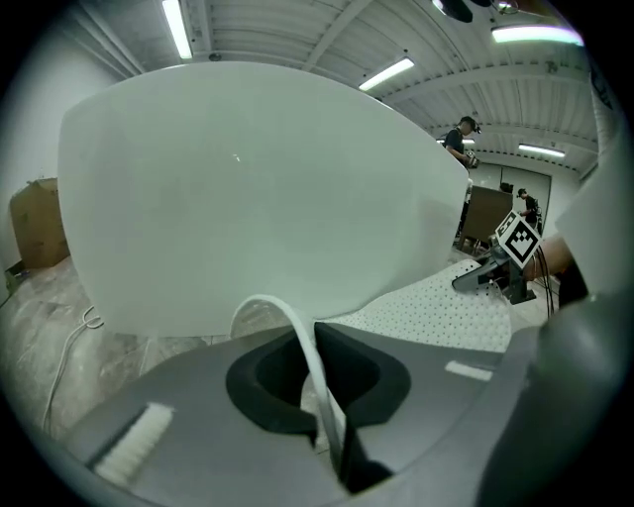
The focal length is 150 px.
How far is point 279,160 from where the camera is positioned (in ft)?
0.912

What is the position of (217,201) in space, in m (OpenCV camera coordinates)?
(-0.191, -0.100, 0.261)

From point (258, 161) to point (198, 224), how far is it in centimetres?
17.5

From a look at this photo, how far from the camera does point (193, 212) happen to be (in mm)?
248

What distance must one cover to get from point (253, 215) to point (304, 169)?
14.9cm

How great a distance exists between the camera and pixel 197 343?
1.024ft

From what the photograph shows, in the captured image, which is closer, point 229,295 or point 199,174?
point 199,174

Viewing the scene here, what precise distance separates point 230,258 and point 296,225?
17.0 cm

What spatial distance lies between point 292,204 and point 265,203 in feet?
0.192

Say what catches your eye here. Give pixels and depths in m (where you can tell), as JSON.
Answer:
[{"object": "mat", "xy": [447, 311]}, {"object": "tub wall", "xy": [259, 197], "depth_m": 0.290}]

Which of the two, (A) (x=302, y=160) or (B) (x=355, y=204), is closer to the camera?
(A) (x=302, y=160)

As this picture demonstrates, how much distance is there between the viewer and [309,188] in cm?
32.3

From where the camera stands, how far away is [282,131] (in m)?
0.258

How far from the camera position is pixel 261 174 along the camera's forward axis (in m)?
0.274

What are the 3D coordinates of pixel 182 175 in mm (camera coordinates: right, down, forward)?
(-249, -145, 213)

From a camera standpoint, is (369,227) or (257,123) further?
(369,227)

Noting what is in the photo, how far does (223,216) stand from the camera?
10.84 inches

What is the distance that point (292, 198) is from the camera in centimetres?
31.7
